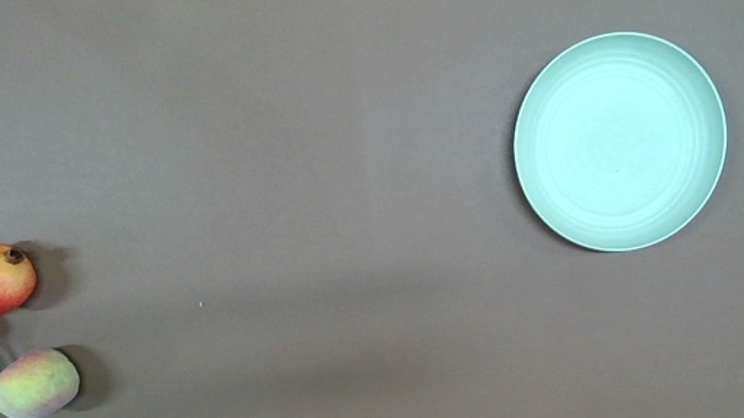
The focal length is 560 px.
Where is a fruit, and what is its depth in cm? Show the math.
Location: (9, 269)
Endpoints: (10, 246), (10, 309)
Size in pixels = 309 - 246 = 63 px
Real size ≈ 7.1 cm
Depth = focal length × real size / size in pixels = 560 × 7.1 / 63 = 63.1 cm
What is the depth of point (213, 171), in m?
0.623
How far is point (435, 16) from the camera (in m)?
0.595
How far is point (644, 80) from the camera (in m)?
0.600
